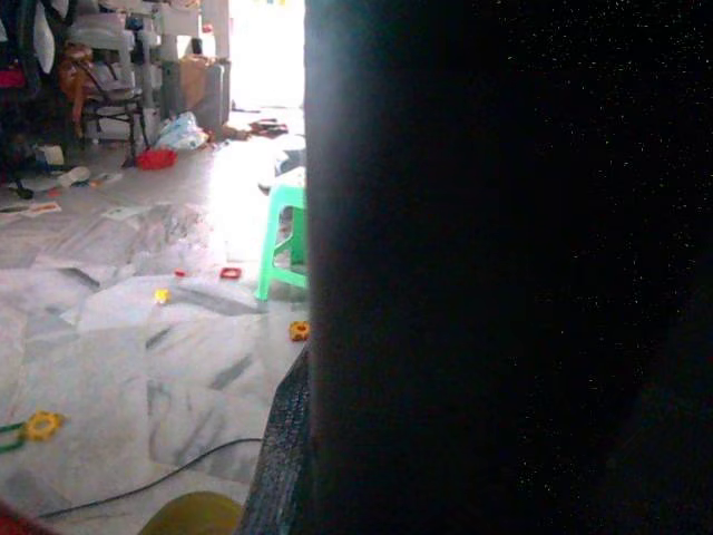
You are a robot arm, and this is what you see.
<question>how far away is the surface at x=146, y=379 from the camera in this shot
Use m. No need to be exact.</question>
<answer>roughly 1.17 m</answer>
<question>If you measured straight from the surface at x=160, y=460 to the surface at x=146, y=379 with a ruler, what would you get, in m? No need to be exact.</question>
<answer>roughly 0.26 m</answer>
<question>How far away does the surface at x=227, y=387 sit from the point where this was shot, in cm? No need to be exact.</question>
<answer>roughly 117 cm</answer>
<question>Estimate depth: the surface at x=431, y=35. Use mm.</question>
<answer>roughly 46 mm</answer>
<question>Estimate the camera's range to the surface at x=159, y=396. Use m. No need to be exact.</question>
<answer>roughly 1.12 m</answer>
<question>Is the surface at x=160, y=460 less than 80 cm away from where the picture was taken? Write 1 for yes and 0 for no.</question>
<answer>0</answer>
